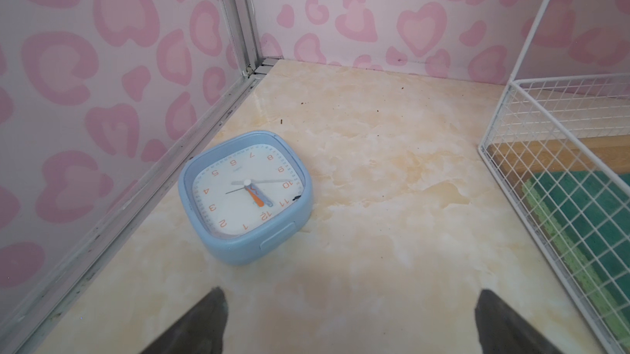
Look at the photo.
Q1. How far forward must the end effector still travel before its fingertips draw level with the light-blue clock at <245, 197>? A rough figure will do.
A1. 10 centimeters

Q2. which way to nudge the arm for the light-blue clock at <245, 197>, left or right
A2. Left

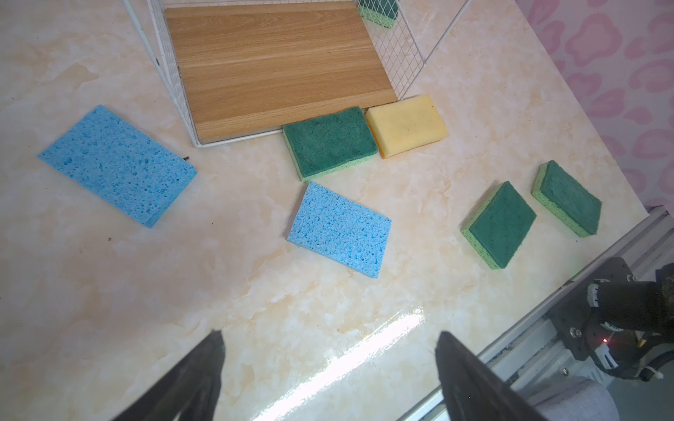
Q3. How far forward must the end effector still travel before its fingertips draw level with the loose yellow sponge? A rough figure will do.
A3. 30 centimeters

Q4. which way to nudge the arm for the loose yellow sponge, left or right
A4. Right

